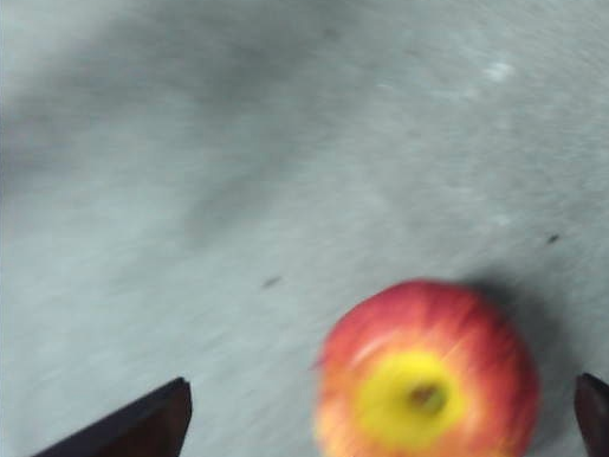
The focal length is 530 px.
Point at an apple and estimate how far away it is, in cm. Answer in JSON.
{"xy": [427, 405], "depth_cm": 15.4}
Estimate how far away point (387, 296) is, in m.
0.16
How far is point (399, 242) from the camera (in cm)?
22.7
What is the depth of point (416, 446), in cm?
15.0
